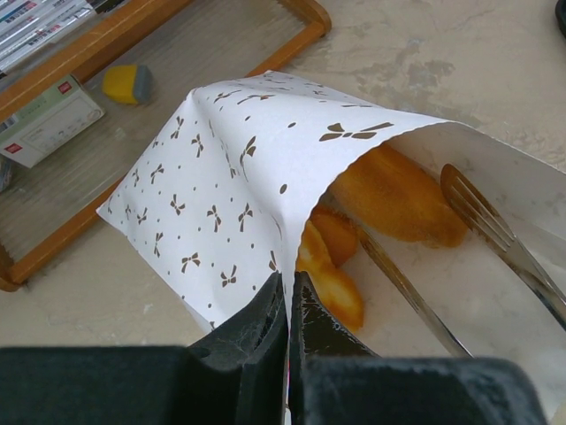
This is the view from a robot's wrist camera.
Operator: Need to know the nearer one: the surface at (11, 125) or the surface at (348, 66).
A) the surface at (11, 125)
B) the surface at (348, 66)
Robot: A) the surface at (11, 125)
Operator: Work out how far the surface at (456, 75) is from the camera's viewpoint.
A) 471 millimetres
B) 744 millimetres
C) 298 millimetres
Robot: A) 471 millimetres
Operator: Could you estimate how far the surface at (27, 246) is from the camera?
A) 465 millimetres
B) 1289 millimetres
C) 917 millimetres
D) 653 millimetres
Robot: A) 465 millimetres
